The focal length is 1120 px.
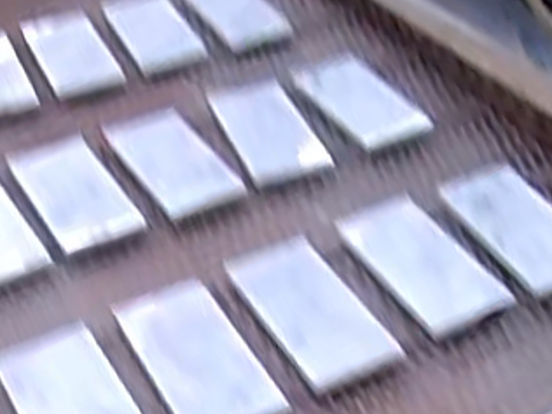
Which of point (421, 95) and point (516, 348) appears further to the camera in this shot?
point (421, 95)

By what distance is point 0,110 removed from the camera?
1.23 metres

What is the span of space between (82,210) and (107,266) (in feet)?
0.27

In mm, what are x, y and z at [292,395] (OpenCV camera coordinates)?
(13, 144, 863)

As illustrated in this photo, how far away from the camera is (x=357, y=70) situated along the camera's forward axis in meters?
1.26

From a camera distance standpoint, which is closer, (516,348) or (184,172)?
(516,348)

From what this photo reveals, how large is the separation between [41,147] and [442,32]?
0.52 m

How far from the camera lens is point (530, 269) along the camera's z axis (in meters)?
0.97

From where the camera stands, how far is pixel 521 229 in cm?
101.9

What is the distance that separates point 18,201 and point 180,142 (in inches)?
7.03

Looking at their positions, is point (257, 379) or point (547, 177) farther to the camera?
point (547, 177)

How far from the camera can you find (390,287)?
95.8cm

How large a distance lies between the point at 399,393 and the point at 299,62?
53.2cm

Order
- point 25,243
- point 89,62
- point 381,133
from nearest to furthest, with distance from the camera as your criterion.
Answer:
point 25,243
point 381,133
point 89,62

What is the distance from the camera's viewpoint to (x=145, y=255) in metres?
1.01

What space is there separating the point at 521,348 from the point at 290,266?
0.674 feet

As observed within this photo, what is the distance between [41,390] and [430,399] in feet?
0.98

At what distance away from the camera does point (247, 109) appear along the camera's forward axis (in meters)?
1.20

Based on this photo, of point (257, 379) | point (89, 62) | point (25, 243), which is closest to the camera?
point (257, 379)

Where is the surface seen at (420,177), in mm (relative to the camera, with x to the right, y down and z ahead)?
(144, -30, 1116)

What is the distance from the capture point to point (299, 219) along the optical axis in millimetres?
1064

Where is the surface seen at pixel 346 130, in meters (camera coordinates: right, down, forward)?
(0.074, -0.081, 1.175)

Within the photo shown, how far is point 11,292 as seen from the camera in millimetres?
963
